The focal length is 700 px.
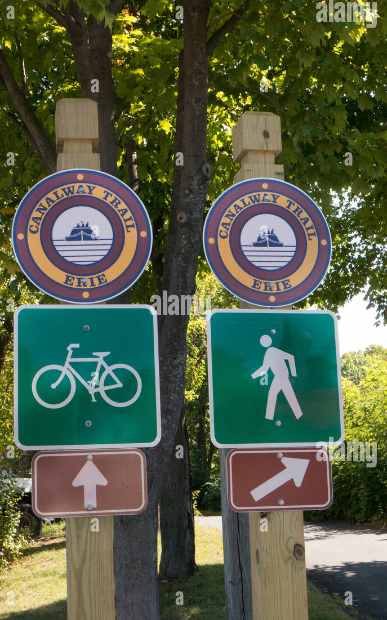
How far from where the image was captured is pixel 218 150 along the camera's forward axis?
9118mm

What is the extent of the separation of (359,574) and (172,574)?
3036 mm

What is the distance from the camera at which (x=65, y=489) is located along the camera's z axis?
2.83 metres

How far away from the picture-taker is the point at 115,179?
313 cm

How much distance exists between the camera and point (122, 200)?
10.2 ft

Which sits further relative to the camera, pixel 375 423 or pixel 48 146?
pixel 375 423

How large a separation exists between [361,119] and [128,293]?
517 cm

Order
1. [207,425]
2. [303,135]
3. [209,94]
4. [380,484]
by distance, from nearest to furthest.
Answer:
[303,135]
[209,94]
[380,484]
[207,425]

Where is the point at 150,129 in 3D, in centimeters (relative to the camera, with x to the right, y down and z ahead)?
(-48, -200, 778)

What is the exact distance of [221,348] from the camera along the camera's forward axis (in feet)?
10.0

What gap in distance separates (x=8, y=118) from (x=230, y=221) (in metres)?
4.46

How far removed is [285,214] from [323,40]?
3.18m

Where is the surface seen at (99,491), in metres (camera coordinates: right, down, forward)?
(-0.39, 0.75, 2.85)

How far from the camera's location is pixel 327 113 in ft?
19.3

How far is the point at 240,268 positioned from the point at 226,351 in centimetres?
39

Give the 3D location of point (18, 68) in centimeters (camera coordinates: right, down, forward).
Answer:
(-187, -258, 750)

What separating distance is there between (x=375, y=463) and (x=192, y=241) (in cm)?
1347

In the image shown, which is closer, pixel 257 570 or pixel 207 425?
pixel 257 570

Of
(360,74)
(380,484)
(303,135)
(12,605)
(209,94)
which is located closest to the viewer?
(303,135)

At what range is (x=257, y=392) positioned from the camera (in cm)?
303

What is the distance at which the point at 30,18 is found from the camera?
23.5 ft

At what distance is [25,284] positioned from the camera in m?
9.74

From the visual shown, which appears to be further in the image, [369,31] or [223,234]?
[369,31]
